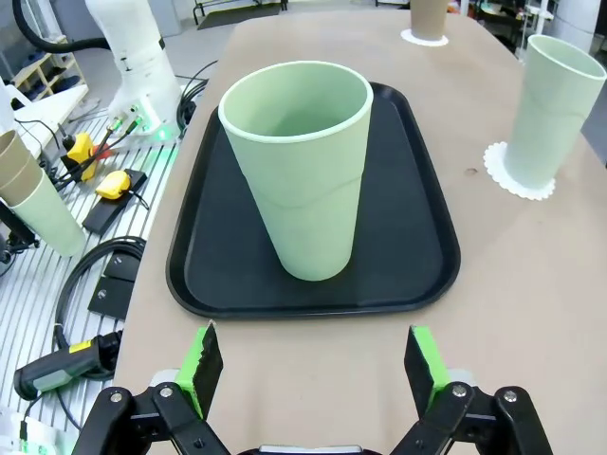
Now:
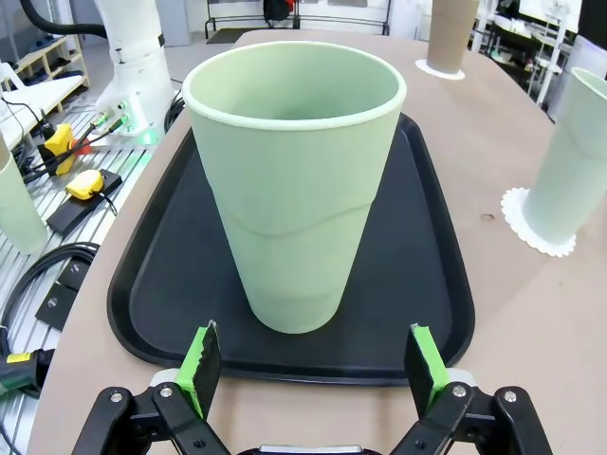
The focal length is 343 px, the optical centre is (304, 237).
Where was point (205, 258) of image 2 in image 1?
[240, 232]
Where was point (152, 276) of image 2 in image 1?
[198, 253]
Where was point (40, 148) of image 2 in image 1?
[63, 159]
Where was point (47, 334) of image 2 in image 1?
[101, 322]
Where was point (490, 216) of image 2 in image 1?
[474, 170]
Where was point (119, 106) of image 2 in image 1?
[132, 109]
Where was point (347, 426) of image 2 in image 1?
[366, 347]
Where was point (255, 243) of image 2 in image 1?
[282, 214]
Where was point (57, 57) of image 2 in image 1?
[51, 67]
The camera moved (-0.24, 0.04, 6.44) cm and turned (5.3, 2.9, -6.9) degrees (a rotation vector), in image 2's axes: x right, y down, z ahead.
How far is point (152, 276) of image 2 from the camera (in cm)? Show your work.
Same point in image 1: (198, 253)
Lens distortion: too large to triangulate
Depth ≈ 24.9 cm
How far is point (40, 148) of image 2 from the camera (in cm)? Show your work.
Same point in image 1: (63, 159)
Lens distortion: too large to triangulate
Depth ≈ 51.3 cm
